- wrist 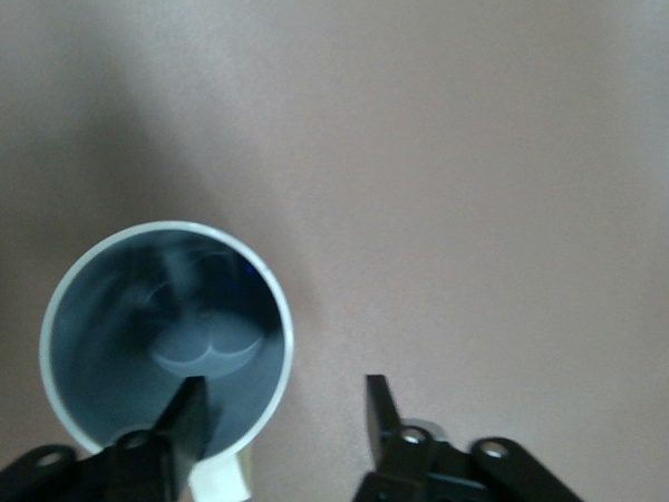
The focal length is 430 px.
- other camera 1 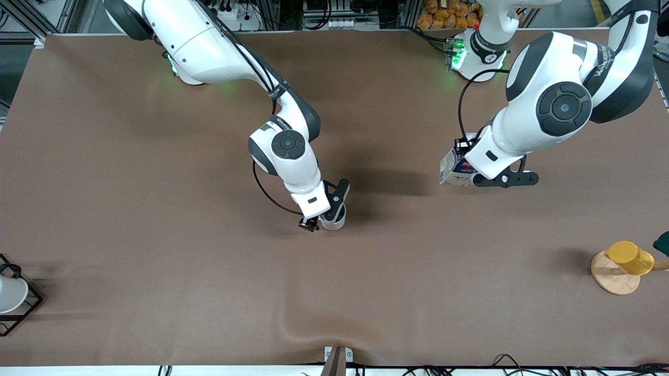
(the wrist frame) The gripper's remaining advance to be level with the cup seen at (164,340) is 5.5 centimetres.
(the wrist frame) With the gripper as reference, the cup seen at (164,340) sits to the left.
